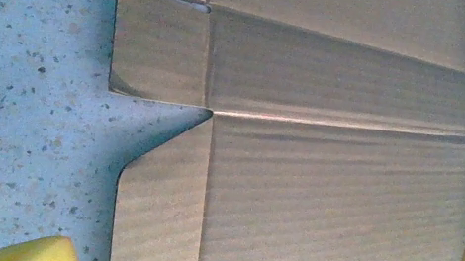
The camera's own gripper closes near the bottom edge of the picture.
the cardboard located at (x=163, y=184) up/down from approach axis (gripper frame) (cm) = down 3
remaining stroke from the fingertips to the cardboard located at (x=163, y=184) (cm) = 7
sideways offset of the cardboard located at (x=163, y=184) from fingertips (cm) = left 5
